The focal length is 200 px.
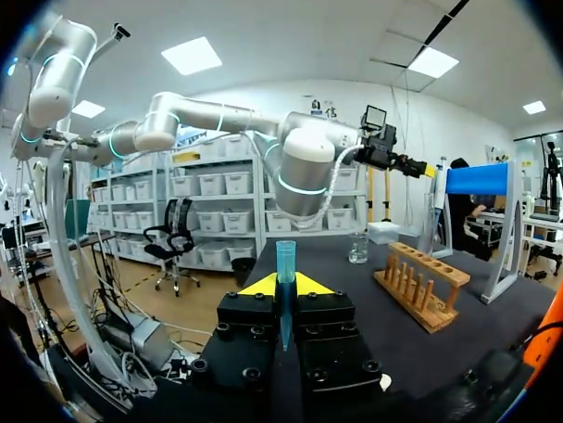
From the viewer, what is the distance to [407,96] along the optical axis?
7.435 ft

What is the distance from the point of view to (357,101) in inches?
92.49

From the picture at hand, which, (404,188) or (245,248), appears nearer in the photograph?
(245,248)

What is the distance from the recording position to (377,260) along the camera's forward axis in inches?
21.10

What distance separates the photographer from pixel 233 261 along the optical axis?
1998mm

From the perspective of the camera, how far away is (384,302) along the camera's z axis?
0.31 metres

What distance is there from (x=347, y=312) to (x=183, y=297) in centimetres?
200.1

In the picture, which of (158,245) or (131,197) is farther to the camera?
(131,197)

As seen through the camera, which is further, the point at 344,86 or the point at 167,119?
the point at 344,86

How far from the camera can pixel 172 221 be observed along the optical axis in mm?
1964

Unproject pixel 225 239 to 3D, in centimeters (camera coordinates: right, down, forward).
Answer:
(-72.7, 36.9, 245.4)

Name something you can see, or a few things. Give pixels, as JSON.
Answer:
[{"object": "glass beaker", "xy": [357, 249]}]

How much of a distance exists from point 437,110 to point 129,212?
17.246 ft

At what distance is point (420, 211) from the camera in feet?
7.86

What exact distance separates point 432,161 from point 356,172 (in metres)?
1.68

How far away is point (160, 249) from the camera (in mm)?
1632

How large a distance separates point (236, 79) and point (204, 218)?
6.553ft

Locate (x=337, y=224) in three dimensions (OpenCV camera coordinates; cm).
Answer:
(59.8, 13.6, 203.5)
